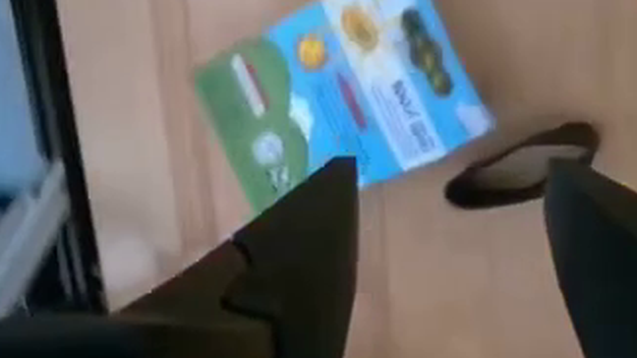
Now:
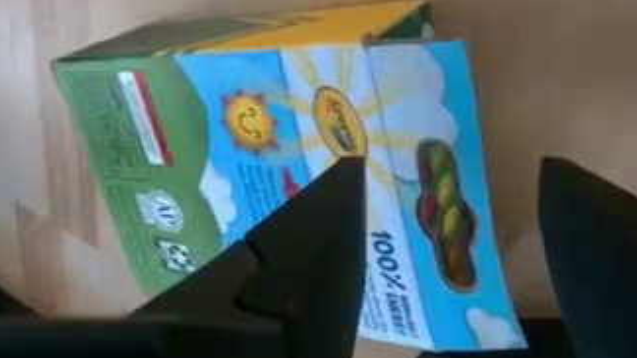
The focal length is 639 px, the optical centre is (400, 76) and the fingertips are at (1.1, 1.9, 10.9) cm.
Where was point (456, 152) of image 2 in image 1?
[420, 8]
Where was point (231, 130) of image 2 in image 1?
[301, 63]
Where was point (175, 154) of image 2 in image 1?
[271, 98]
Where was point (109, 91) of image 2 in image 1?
[226, 77]
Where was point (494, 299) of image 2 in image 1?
[467, 94]
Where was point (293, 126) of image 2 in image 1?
[335, 41]
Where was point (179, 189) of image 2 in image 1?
[277, 123]
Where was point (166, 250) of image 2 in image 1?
[274, 175]
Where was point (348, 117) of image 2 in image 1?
[362, 19]
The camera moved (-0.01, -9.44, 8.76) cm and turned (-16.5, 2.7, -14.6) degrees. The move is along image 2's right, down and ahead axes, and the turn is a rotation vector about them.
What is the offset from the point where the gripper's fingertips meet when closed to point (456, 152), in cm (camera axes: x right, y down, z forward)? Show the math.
In image 1: (420, 8)
Lens distortion: small
Corrected for the turn = (420, 8) rotated by (16.5, -2.7, 14.6) degrees = (433, -183)
Disparity in y = -183 - 152 = -335 px
Pixels from centre = -183 - 76 = -259 px
Depth = (focal length · move down - pixels from centre · move ahead) / disparity = (639 · (-9.44) - (-259) · 8.76) / (-335) = (-6032.16 - (-2268.84)) / (-335) = -3763.32 / (-335) = 11.2 cm
Right of the camera = (x - centre x) · depth / focal length = (456 - 400) · 11.2 / 639 = 1.0 cm
Down from the camera = (y - centre y) · depth / focal length = (152 - 76) · 11.2 / 639 = 1.3 cm
From the fingertips = (right, down, depth) - fingertips = (1.0, 1.3, 11.2) - (1.1, 1.9, 10.9) = (-0.1, -0.6, 0.3) cm
Between the fingers? yes
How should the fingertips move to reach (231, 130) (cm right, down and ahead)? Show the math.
In image 1: (301, 63)
Lens distortion: small
Corrected for the turn = (301, 63) rotated by (16.5, -2.7, 14.6) degrees = (295, -157)
Disparity in y = -157 - 130 = -287 px
Pixels from centre = -157 - 76 = -233 px
Depth = (focal length · move down - pixels from centre · move ahead) / disparity = (639 · (-9.44) - (-233) · 8.76) / (-287) = (-6032.16 - (-2041.08)) / (-287) = -3991.08 / (-287) = 13.9 cm
Right of the camera = (x - centre x) · depth / focal length = (231 - 400) · 13.9 / 639 = -3.7 cm
Down from the camera = (y - centre y) · depth / focal length = (130 - 76) · 13.9 / 639 = 1.2 cm
From the fingertips = (right, down, depth) - fingertips = (-3.7, 1.2, 13.9) - (1.1, 1.9, 10.9) = (-4.8, -0.7, 3.0) cm
Between the fingers? no
